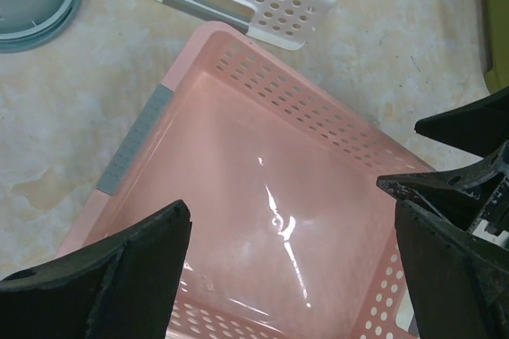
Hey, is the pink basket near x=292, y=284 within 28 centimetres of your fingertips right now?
yep
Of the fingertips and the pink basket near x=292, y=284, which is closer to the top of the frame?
the fingertips
